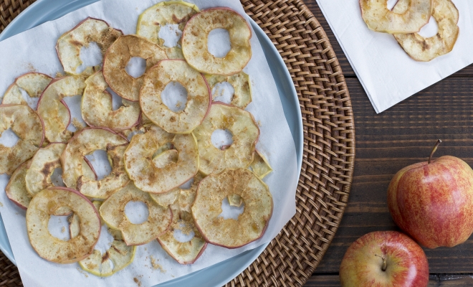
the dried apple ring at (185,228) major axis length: 2.9 inches
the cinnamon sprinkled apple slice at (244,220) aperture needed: 2.5 inches
